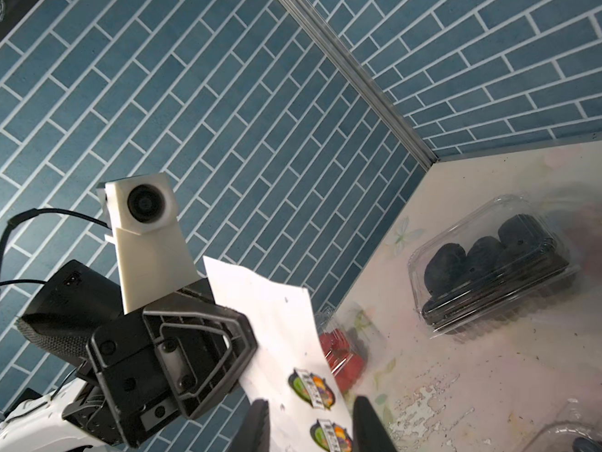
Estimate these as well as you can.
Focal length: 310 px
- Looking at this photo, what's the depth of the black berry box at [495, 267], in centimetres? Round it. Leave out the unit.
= 40
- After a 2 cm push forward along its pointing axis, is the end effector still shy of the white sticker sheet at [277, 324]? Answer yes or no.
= yes
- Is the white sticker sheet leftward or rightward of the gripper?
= left
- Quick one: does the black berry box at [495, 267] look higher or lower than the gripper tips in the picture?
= higher
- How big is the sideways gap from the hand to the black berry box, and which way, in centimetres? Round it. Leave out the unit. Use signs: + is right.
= 25
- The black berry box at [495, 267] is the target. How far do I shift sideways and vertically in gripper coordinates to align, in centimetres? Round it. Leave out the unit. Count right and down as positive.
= 25, 13
